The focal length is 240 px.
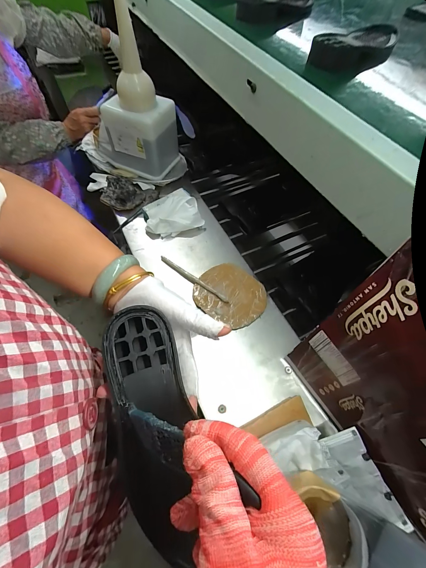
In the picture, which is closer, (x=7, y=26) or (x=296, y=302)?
(x=296, y=302)

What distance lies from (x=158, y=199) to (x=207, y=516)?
64.8cm

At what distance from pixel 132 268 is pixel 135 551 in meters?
1.221

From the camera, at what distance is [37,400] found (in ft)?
0.547

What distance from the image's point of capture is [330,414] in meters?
0.436

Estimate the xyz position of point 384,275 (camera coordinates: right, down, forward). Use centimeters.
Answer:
(19.3, -0.9, 27.4)

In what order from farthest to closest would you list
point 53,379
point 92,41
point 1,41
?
point 92,41 > point 1,41 > point 53,379

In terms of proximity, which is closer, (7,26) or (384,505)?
(384,505)

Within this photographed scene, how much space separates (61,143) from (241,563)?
0.994m

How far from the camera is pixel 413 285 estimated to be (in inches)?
9.91

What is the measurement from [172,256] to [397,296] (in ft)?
1.501

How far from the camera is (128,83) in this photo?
0.570 metres

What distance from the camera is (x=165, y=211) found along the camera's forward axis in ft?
2.084

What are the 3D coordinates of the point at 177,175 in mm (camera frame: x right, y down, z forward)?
(-106, -320, 721)

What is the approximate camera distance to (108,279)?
0.261m

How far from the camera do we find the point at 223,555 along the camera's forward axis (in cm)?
11.0

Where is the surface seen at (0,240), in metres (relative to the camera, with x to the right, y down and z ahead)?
(-0.216, -0.045, 0.248)

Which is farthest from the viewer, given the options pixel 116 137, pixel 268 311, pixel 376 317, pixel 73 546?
pixel 116 137

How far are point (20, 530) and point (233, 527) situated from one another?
12.0 cm

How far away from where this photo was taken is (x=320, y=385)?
41.8 centimetres

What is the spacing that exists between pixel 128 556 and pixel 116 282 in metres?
1.209

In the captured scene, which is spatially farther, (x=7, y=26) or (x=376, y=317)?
(x=7, y=26)

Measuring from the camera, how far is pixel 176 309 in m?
0.239
